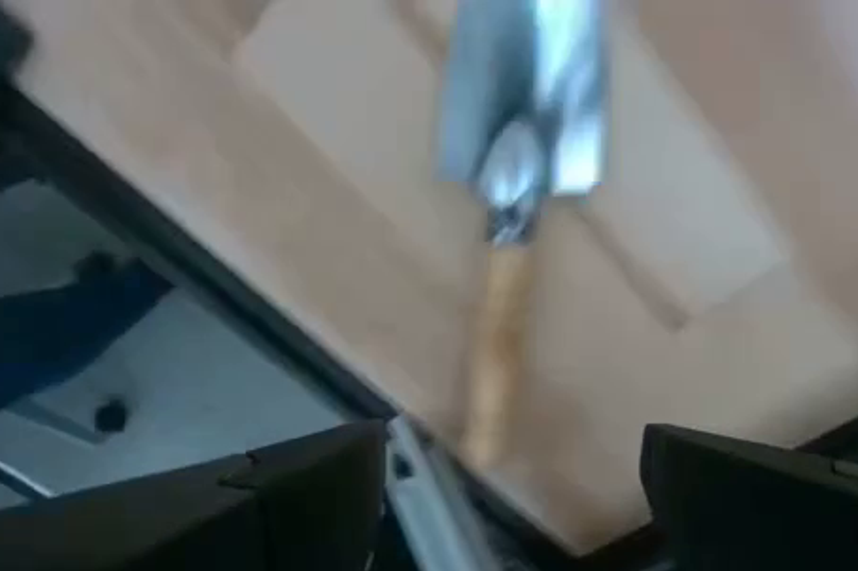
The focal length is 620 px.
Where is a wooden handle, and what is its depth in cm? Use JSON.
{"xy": [509, 263], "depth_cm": 19.9}
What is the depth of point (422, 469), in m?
0.236
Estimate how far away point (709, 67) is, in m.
0.163
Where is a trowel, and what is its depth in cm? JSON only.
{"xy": [522, 95], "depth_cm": 17.0}
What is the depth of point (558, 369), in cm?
22.0
